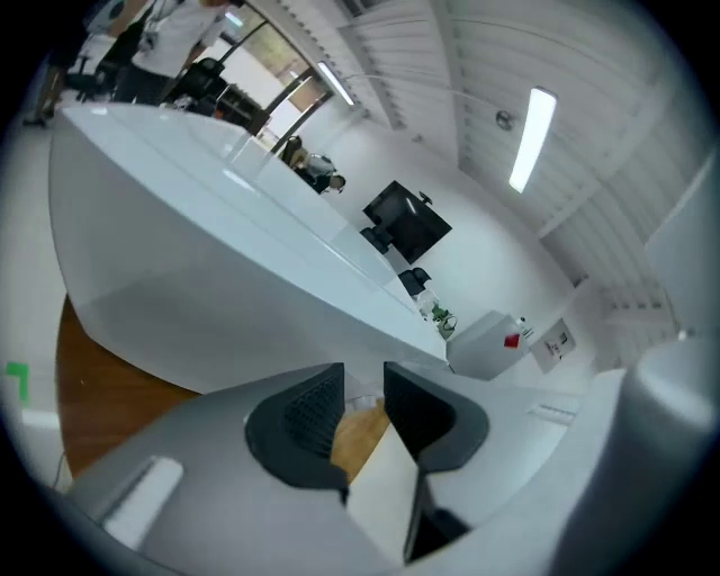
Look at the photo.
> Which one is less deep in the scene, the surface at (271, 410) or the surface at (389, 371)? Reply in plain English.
Pretty sure it's the surface at (271, 410).
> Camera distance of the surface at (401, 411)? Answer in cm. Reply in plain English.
The depth is 7.9 centimeters.
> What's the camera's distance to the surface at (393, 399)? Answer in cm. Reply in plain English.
About 8.6 centimeters.
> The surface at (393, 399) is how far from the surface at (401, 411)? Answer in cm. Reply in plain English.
It's about 0.8 centimeters.
